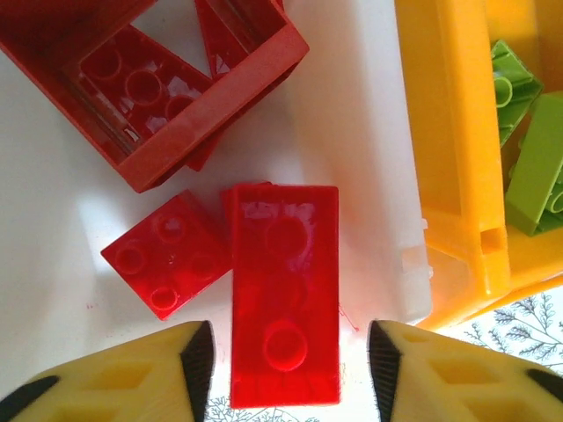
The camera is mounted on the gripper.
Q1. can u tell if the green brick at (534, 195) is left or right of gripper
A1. right

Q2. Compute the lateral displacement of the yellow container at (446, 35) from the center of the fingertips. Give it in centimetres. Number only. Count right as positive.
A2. +4.0

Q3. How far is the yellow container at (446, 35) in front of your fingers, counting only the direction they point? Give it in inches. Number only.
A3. 1.2

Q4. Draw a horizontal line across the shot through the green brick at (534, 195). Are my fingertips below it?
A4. yes

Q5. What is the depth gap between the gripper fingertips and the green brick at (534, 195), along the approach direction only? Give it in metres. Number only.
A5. 0.075

